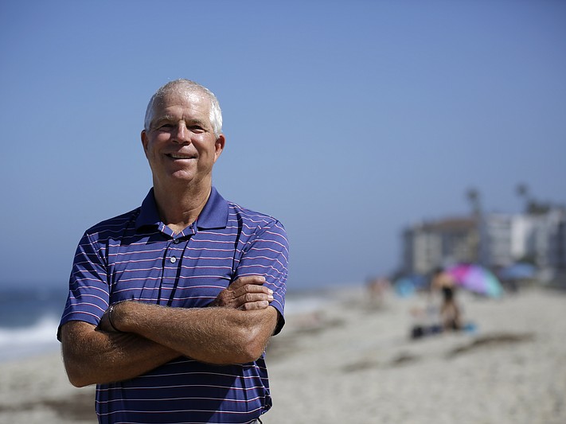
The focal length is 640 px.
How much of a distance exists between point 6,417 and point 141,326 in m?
9.00

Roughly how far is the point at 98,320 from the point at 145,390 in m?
0.30

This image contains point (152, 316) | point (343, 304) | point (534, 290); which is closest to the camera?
point (152, 316)

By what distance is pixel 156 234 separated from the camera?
2356 millimetres

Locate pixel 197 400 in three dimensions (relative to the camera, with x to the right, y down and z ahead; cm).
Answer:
(-28, 63, 214)

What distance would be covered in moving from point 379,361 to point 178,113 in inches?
436

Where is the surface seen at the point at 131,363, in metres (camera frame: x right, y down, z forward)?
(-0.50, 0.51, 2.15)

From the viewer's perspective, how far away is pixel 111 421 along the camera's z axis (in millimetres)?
2208

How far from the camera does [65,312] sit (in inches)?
90.0

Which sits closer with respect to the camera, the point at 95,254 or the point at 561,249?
the point at 95,254

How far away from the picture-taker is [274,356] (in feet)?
58.9

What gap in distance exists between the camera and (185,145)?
233 cm

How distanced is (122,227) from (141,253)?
173 mm

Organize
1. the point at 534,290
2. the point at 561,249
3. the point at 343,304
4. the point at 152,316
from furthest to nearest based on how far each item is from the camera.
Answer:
the point at 561,249
the point at 343,304
the point at 534,290
the point at 152,316

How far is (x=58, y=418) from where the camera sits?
934 centimetres

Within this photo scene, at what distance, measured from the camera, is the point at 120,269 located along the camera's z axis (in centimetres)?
231

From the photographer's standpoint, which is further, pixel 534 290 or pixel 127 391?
pixel 534 290

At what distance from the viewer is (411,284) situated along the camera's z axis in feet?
170

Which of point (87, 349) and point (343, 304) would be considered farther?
point (343, 304)

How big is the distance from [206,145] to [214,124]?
0.32 ft

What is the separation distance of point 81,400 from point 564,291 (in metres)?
43.5

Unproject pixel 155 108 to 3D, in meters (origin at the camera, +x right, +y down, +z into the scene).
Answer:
(-0.47, -0.38, 2.37)

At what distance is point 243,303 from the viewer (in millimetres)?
2171
